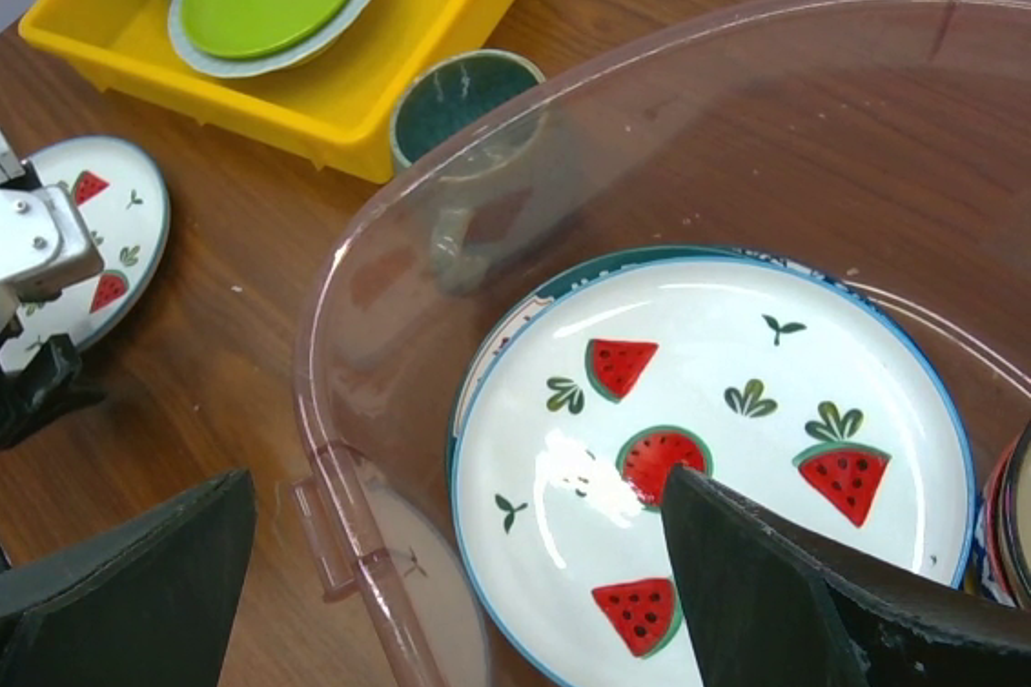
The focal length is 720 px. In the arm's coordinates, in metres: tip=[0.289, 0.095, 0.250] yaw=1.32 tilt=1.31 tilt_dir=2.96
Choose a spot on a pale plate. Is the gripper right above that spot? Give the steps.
Pale plate: at (749, 336)
Where the gripper would land: (557, 604)
Offset right in the image ≈ 0.093 m
Offset up in the image ≈ 0.114 m
Image right, in the arm's axes = (cos(yaw), sin(yaw)) = (cos(1.32), sin(1.32)) = (0.248, 0.969)
Image up, in the arm's axes = (-sin(yaw), cos(yaw)) = (-0.969, 0.248)
Move = offset right × image right + offset up × image up = 0.093 × (0.248, 0.969) + 0.114 × (-0.969, 0.248) = (-0.087, 0.118) m
Target = tip + move = (0.289, 0.095) + (-0.087, 0.118) = (0.202, 0.213) m
Length of the move = √((-0.087)² + 0.118²) = 0.147 m
Lined up (within 0.02 m)? 0.147 ≥ 0.02, so no
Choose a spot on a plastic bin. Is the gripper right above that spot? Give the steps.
Plastic bin: at (838, 130)
Where the gripper would land: (557, 604)
Offset right in the image ≈ 0.135 m
Offset up in the image ≈ 0.184 m
Image right, in the arm's axes = (cos(yaw), sin(yaw)) = (cos(1.32), sin(1.32)) = (0.248, 0.969)
Image up, in the arm's axes = (-sin(yaw), cos(yaw)) = (-0.969, 0.248)
Move = offset right × image right + offset up × image up = 0.135 × (0.248, 0.969) + 0.184 × (-0.969, 0.248) = (-0.145, 0.176) m
Target = tip + move = (0.289, 0.095) + (-0.145, 0.176) = (0.144, 0.271) m
Length of the move = √((-0.145)² + 0.176²) = 0.228 m
Lined up (within 0.02 m)? 0.228 ≥ 0.02, so no
